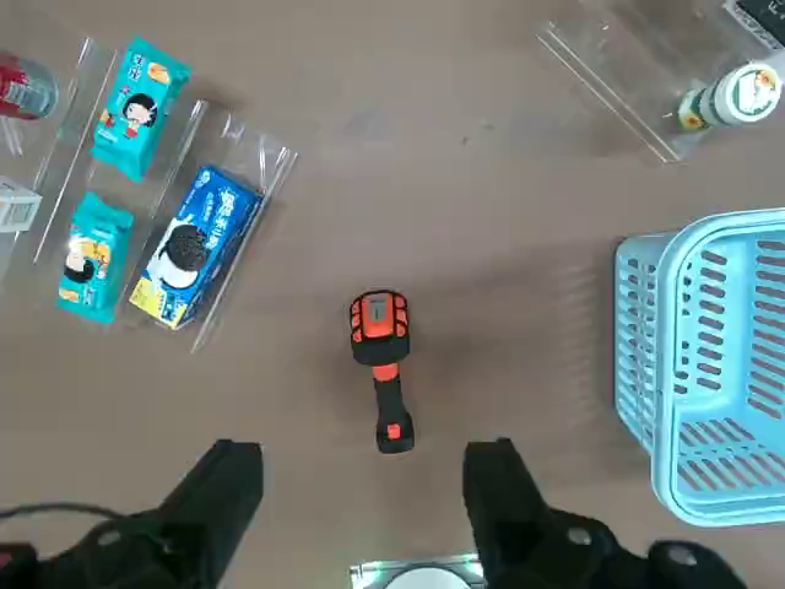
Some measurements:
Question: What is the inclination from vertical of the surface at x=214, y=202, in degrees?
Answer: 88°.

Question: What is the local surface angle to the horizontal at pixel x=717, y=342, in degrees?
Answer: 5°.

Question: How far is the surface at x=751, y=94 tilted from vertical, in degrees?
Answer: 87°.

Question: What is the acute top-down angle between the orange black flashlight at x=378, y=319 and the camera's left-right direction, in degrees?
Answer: 87°.

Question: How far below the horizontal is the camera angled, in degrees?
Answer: 78°.

